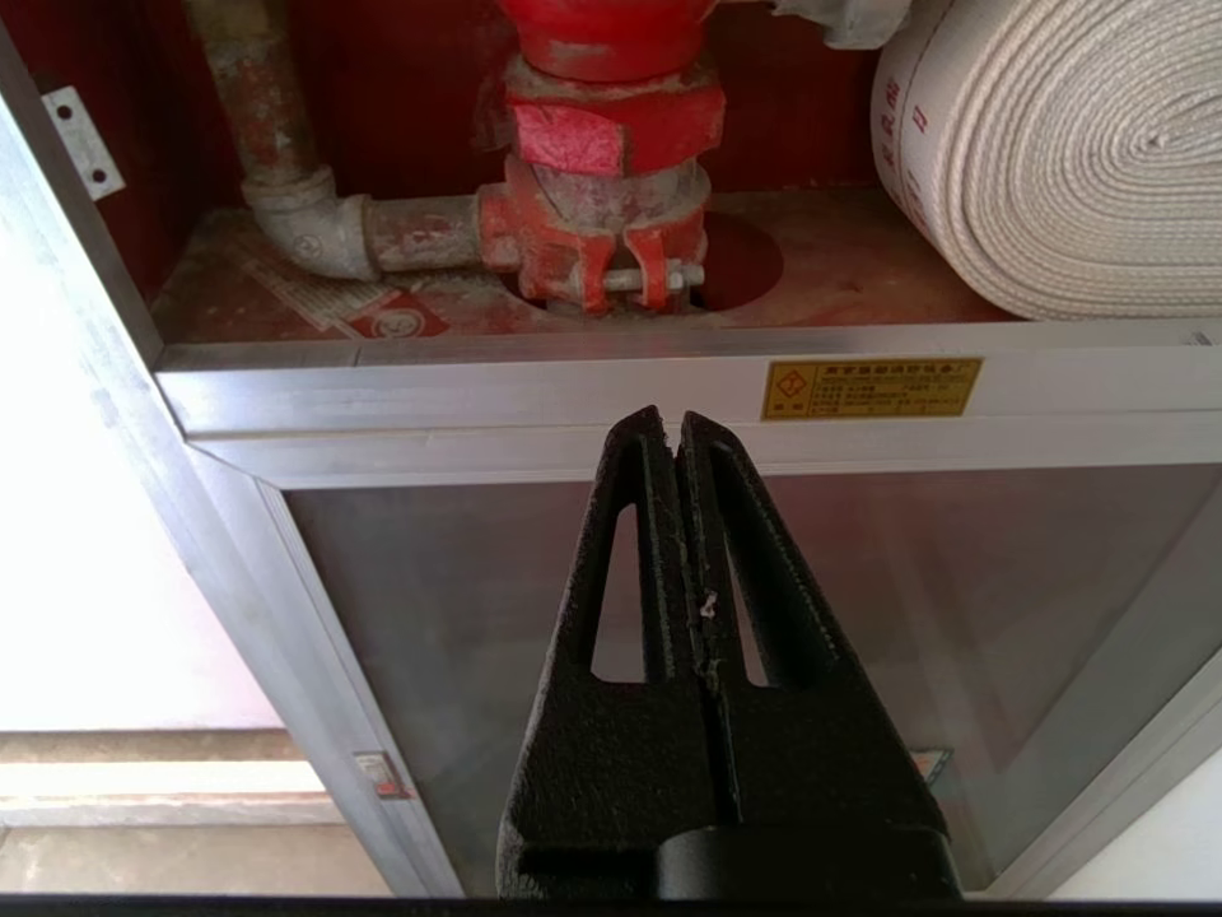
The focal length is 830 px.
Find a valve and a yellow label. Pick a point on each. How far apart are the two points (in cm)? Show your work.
Valve: at (612, 115), depth ≈ 32.3 cm
Yellow label: at (871, 387), depth ≈ 36.0 cm
Gap in the image plane ≈ 15.3 cm
Depth gap = 36.0 - 32.3 = 3.7 cm
Distance = √(gap in the image plane² + depth gap²) = √(15.3² + 3.7²) = 15.7 cm
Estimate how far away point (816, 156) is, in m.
0.45
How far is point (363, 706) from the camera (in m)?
0.56
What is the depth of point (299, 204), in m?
0.38
